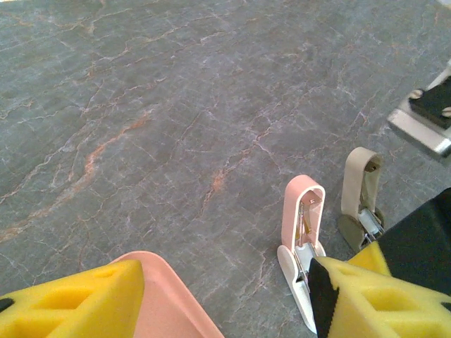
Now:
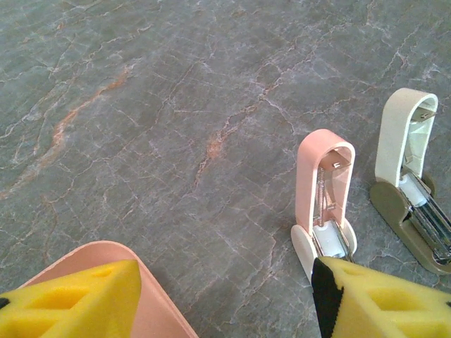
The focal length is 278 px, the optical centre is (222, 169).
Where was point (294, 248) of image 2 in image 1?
[279, 264]
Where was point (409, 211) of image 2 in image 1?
[366, 238]
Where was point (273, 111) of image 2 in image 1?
[263, 154]
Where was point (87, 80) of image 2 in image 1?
[113, 120]
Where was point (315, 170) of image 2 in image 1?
[297, 204]
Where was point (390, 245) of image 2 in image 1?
hidden
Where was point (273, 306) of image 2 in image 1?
[263, 309]
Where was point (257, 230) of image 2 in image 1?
[251, 249]
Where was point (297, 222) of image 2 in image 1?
[282, 243]
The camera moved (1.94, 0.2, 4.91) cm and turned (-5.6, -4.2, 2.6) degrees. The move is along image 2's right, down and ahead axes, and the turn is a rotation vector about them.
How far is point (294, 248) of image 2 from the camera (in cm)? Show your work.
Same point in image 1: (279, 264)
Lens distortion: small
Corrected for the turn = (279, 264) rotated by (5.6, 4.2, -2.6) degrees = (302, 233)
Shift in y = 233 - 248 = -15 px
Pixels from centre = 233 - 169 = 64 px
Depth = (focal length · move down - pixels from centre · move ahead) / shift = (278 · 0.2 - 64 · 4.91) / (-15) = (55.6 - 314.24) / (-15) = -258.64 / (-15) = 17.2 cm
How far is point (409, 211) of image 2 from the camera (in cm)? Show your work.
Same point in image 1: (366, 238)
Lens distortion: small
Corrected for the turn = (366, 238) rotated by (5.6, 4.2, -2.6) degrees = (392, 205)
Shift in x = 392 - 409 = -17 px
Pixels from centre = 392 - 222 = 170 px
Depth = (focal length · move right - pixels from centre · move ahead) / shift = (278 · 1.94 - 170 · 4.91) / (-17) = (539.32 - 834.7) / (-17) = -295.38 / (-17) = 17.4 cm
